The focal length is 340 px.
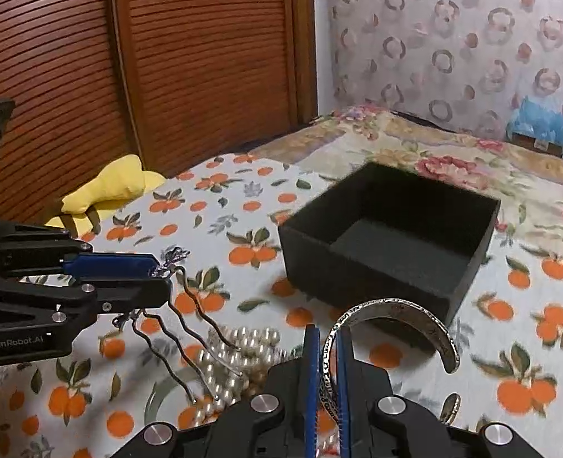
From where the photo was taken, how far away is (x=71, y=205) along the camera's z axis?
1.964ft

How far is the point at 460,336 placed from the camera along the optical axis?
0.205m

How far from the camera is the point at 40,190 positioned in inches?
28.87

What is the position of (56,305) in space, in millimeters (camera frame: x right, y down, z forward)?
(-106, 32, 131)

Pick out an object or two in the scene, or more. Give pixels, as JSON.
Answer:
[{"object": "engraved silver cuff bracelet", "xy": [397, 315]}]

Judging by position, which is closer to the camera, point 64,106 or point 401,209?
point 401,209

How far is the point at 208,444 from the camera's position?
0.208 ft

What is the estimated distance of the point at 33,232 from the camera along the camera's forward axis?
178 millimetres

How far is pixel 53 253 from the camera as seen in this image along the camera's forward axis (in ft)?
0.573

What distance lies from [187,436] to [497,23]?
2.131 metres

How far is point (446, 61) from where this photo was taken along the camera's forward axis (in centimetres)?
168.1

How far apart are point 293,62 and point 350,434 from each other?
4.679 feet

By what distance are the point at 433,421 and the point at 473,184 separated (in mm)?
1043

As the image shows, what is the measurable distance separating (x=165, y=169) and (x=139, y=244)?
713mm

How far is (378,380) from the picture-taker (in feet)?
0.282

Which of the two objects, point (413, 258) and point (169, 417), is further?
point (413, 258)

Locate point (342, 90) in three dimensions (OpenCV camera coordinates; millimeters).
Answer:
(402, -976, 2246)

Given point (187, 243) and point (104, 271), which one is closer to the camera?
point (104, 271)
